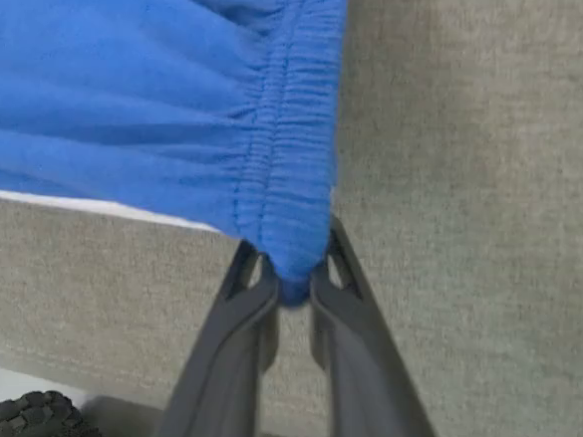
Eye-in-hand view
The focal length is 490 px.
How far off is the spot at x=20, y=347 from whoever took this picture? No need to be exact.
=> That's 0.21 m.
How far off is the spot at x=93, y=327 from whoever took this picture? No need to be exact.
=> That's 0.20 m.
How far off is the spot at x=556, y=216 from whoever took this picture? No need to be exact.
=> That's 0.14 m.
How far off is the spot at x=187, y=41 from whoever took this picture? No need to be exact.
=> That's 0.15 m.
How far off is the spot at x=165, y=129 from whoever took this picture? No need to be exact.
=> That's 0.14 m.
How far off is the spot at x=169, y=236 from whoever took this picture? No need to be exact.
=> That's 0.18 m.
